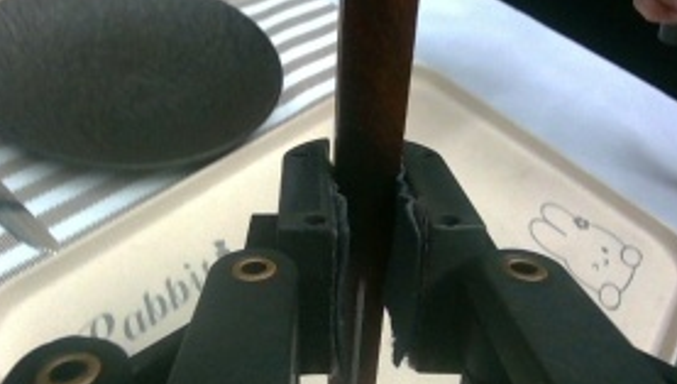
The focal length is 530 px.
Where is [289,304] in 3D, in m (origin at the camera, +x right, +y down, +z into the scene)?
(-0.006, 0.014, 0.066)

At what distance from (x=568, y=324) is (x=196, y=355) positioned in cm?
4.2

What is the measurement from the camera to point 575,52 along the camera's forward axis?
1.849 ft

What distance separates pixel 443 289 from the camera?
0.260 feet

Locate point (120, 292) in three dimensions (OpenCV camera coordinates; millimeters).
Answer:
(-109, 50, 262)

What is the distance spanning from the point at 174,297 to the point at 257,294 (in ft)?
0.718

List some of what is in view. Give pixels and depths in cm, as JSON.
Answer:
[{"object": "cream tray", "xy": [534, 179], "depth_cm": 40.5}, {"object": "fork", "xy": [377, 35], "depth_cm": 8.1}, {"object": "dark round plate", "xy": [120, 74], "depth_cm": 35.6}]

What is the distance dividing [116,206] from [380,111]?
0.820 feet

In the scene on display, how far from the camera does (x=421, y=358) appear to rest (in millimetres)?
85

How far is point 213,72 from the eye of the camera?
0.380 metres

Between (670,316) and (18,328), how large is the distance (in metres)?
0.373

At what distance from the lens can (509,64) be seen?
1.680 feet

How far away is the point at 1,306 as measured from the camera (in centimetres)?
23.6

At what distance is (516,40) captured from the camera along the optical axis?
1.799 feet

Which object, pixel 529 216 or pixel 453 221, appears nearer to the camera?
pixel 453 221

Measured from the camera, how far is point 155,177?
31.5cm

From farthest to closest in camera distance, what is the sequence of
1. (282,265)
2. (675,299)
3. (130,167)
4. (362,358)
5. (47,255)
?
1. (675,299)
2. (130,167)
3. (47,255)
4. (362,358)
5. (282,265)

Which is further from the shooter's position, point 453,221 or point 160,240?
point 160,240
